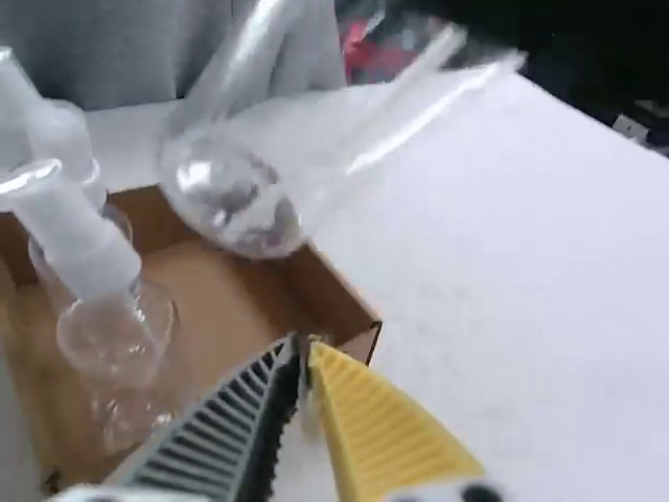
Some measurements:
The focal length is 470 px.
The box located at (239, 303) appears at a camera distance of 12.5 inches.
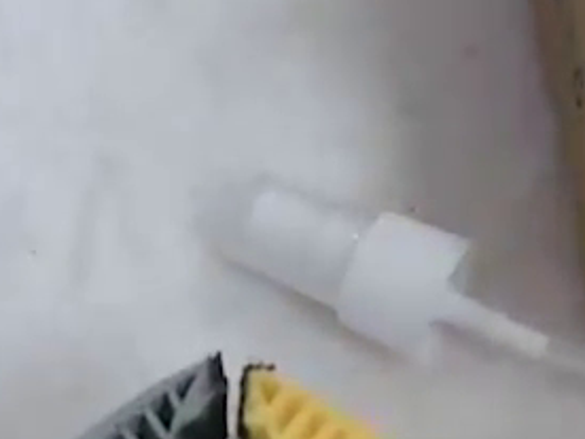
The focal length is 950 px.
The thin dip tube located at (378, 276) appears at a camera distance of 6.6 inches.
